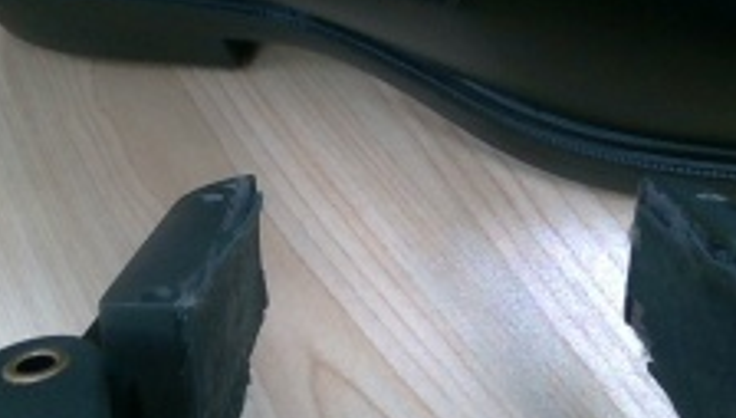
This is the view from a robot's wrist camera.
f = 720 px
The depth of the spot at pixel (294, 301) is 0.164 m.
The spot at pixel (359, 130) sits 0.178 m from the camera.
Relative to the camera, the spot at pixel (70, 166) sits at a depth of 0.193 m.
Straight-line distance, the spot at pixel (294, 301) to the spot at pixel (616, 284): 0.071 m.
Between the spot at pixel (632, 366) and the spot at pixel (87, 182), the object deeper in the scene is the spot at pixel (87, 182).
